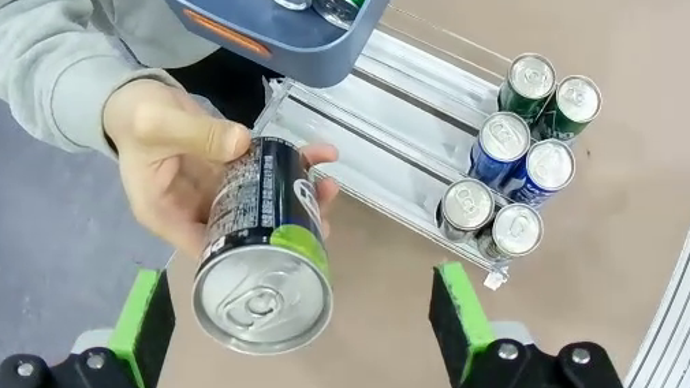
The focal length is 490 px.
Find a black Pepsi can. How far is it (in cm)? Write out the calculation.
Position in the image: (263, 256)
Edge pixels: (208, 245), (323, 245)
Span in pixels = 323 - 208 = 115 px
Physical span: about 4.7 cm
Depth = focal length * physical span / span in pixels = 490 * 4.7 / 115 = 20.0 cm
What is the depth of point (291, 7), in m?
0.42
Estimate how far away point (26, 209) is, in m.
1.74
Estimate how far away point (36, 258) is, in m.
1.65
